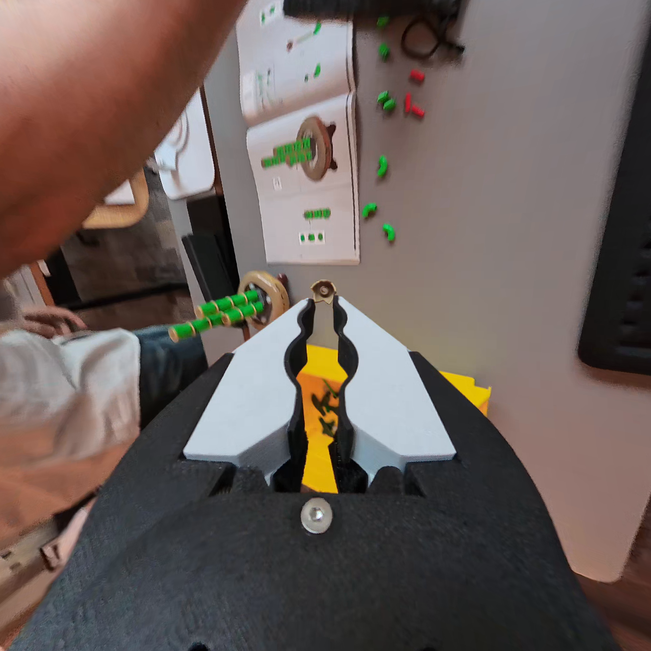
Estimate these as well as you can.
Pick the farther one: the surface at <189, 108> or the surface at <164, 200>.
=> The surface at <164, 200>.
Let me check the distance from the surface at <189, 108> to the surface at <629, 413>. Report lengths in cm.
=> 72.1 cm.
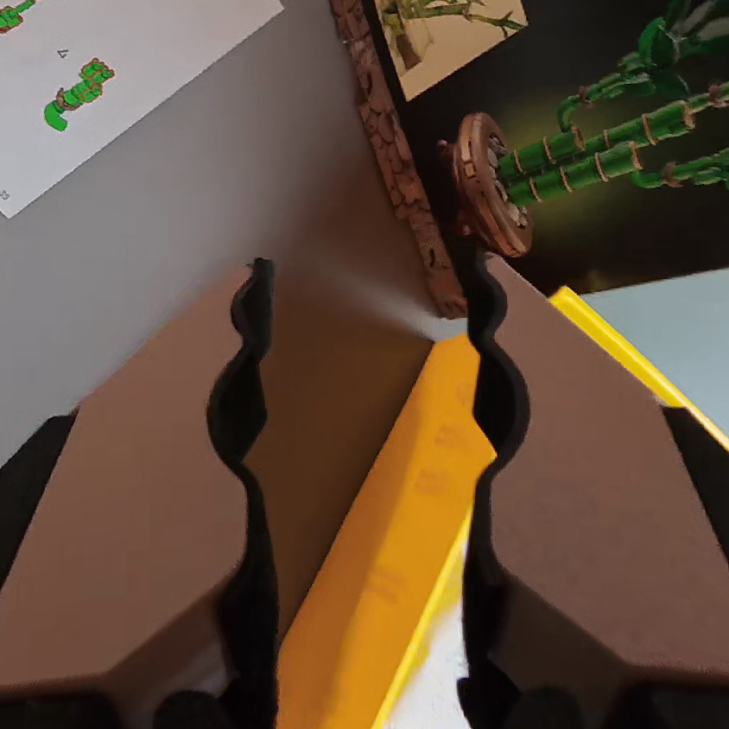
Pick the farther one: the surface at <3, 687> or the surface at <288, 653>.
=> The surface at <288, 653>.
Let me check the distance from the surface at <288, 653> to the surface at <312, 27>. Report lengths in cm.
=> 31.1 cm.
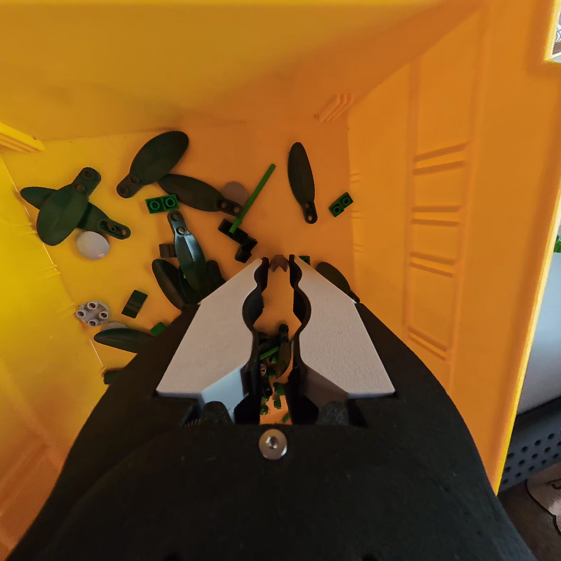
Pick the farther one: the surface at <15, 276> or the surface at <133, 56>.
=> The surface at <15, 276>.
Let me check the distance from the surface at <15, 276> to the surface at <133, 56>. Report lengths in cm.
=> 10.8 cm.
